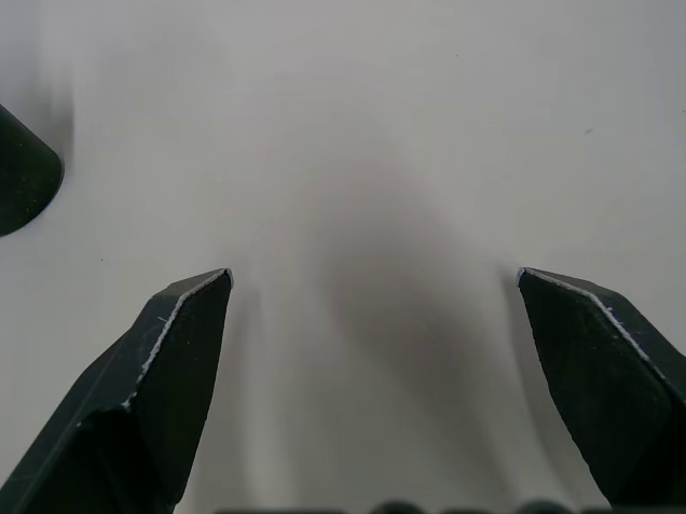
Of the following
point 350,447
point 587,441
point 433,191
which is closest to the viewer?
point 587,441

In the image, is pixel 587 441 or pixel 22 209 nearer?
pixel 587 441

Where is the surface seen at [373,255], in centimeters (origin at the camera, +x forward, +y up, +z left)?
(12.0, 0.0, -0.9)

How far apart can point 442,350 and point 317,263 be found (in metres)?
0.042

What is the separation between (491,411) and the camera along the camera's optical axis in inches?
3.80

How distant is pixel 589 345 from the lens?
72 millimetres

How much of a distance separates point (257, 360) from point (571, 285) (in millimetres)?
77

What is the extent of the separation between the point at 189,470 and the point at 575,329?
0.238ft

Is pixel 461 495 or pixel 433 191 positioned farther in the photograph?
pixel 433 191

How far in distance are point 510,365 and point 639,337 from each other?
0.039 meters

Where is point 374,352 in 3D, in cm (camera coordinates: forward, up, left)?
(10.8, -2.4, -0.8)

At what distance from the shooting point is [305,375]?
0.108 metres

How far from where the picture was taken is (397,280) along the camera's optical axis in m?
0.116

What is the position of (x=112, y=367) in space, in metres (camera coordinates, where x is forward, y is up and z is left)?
(0.061, -0.016, 0.034)

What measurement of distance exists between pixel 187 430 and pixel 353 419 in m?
0.042

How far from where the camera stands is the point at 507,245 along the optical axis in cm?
11.6

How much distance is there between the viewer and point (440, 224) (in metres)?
0.122

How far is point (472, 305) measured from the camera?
0.359ft

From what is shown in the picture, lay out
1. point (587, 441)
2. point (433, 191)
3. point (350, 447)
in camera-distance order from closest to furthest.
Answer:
point (587, 441) < point (350, 447) < point (433, 191)

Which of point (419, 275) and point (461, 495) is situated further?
point (419, 275)

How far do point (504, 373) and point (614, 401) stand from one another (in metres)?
0.034

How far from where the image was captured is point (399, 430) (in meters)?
0.098

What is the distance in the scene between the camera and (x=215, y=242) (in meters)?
0.134
